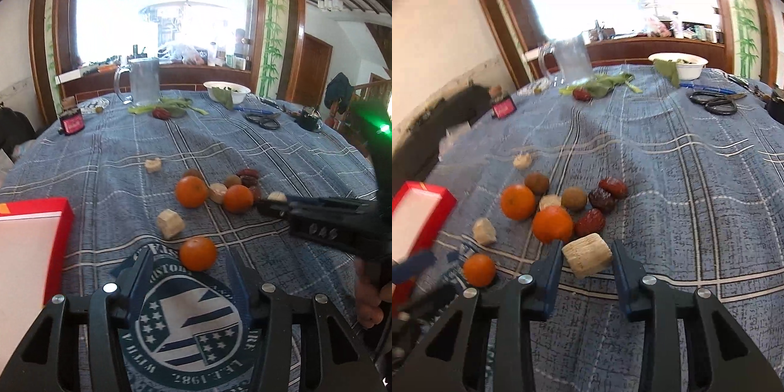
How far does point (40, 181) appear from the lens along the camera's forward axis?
22.9 cm

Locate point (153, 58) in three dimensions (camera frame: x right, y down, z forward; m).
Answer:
(-0.108, -0.364, 0.382)

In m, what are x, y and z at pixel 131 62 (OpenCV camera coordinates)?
(-0.155, -0.333, 0.353)

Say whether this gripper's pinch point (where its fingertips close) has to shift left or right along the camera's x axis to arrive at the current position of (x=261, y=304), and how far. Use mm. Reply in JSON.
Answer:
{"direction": "right", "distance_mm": 32}

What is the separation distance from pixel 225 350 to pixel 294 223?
0.11 metres

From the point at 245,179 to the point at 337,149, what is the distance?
0.38m

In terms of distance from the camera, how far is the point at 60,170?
0.826 feet

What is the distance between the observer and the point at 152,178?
0.802ft

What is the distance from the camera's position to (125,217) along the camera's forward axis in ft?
0.61

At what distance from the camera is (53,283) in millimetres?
112

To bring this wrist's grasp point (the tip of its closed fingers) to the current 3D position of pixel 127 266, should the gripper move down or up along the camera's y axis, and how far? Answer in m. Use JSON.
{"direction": "down", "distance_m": 0.023}

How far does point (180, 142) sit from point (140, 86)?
0.23m

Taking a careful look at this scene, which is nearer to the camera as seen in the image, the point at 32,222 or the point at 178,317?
the point at 178,317

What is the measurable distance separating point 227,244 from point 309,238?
9.2 centimetres

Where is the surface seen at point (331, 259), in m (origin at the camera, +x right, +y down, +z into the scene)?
(0.150, 0.067, 0.156)

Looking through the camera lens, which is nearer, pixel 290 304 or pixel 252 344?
pixel 290 304

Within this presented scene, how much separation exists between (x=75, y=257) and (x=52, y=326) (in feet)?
0.42

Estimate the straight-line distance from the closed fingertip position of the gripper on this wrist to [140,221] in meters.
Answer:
0.07

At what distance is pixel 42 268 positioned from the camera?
0.13 meters

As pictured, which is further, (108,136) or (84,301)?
(108,136)

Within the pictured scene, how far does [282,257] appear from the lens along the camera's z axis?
0.17 m

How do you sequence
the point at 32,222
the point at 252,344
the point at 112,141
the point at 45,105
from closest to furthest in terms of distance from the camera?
the point at 252,344
the point at 32,222
the point at 112,141
the point at 45,105

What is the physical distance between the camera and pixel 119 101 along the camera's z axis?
0.51 meters

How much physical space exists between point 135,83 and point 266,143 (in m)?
0.35

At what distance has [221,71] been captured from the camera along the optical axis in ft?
2.73

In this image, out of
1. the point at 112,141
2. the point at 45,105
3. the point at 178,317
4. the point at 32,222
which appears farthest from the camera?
the point at 45,105

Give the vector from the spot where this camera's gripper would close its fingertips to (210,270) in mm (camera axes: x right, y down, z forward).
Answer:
(18, 26, 29)
